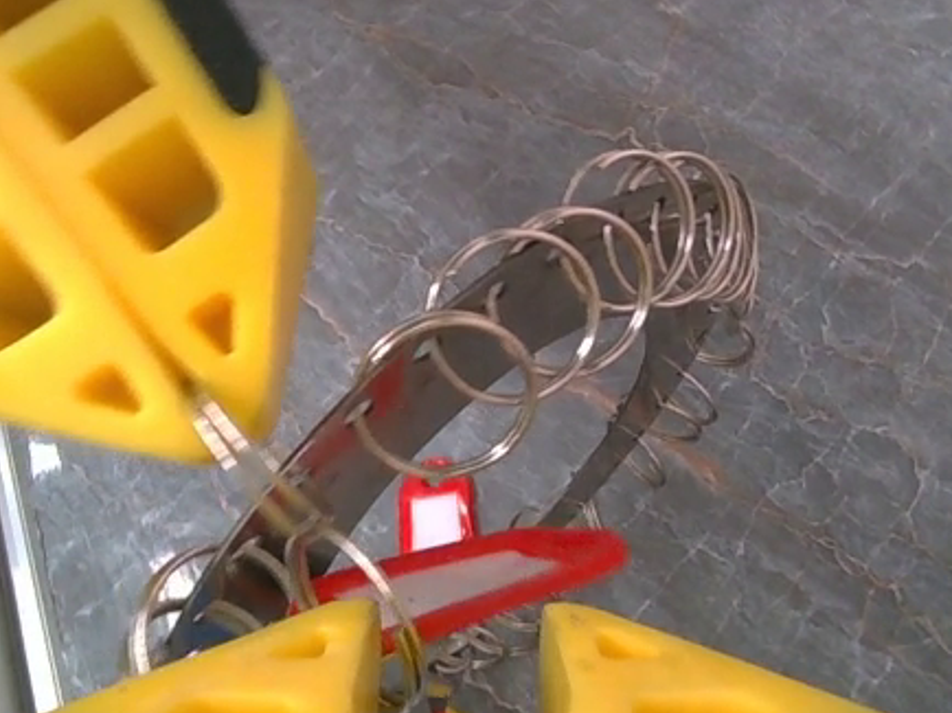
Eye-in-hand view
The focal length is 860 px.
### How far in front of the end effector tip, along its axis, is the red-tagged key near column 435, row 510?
129 mm or so.

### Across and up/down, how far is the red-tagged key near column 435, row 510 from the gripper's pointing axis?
Shift 9 mm to the left and 84 mm down.

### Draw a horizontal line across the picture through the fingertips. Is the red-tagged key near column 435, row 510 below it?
No.

